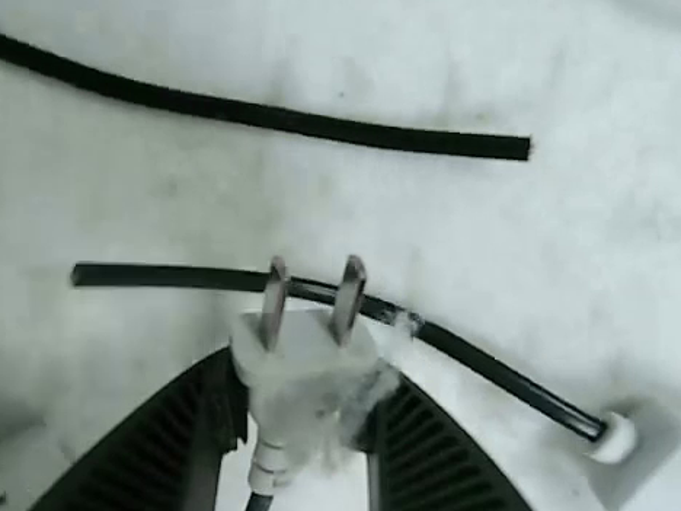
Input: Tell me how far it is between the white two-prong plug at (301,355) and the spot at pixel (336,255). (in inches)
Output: About 1.3in
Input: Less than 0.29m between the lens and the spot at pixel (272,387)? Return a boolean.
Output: True
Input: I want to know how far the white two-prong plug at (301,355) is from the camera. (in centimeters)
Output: About 11.9cm
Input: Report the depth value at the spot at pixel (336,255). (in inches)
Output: About 5.8in
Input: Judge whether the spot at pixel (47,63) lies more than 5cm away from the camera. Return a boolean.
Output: True
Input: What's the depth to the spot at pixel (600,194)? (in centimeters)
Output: About 14.2cm
